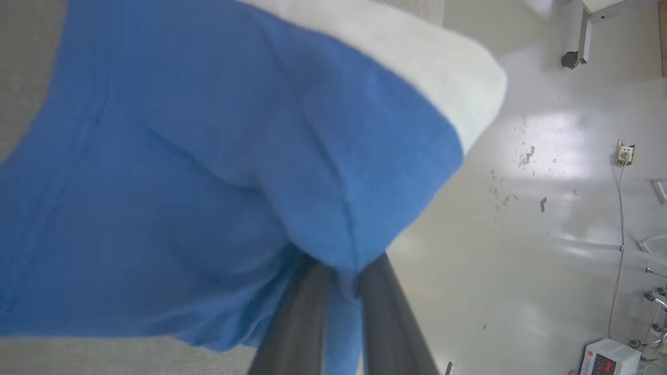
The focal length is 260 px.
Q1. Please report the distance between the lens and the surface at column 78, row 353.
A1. 11.5 cm.

